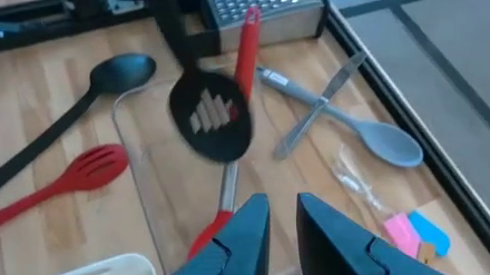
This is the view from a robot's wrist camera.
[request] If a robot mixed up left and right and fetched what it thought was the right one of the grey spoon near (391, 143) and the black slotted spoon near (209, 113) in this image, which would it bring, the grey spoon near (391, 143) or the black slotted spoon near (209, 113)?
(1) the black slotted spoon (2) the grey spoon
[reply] 1
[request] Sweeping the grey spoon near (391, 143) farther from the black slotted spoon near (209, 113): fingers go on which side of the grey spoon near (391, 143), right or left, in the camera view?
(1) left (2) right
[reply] 1
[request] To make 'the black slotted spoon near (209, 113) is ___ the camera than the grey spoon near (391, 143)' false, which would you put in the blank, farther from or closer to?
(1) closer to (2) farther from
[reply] 2
